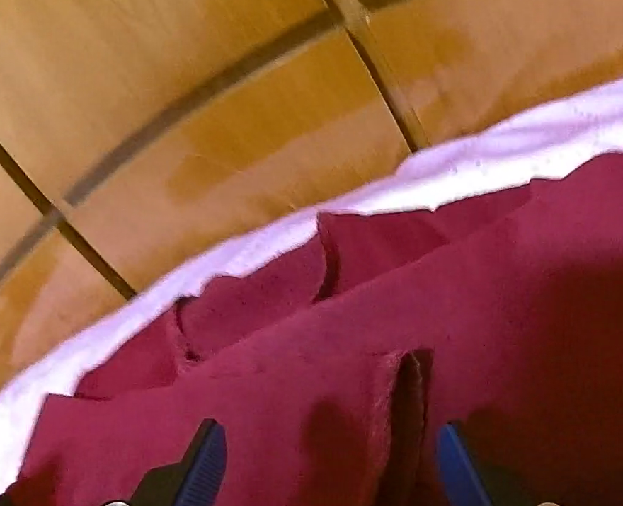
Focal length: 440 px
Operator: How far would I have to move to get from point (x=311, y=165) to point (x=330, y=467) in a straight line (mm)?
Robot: About 314 mm
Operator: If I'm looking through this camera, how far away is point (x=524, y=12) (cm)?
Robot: About 29.4 cm
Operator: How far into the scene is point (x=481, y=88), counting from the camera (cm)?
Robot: About 34.3 cm
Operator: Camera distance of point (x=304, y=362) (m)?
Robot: About 0.181 m
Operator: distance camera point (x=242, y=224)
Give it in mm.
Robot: About 457 mm
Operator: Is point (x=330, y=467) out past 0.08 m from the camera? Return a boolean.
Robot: True
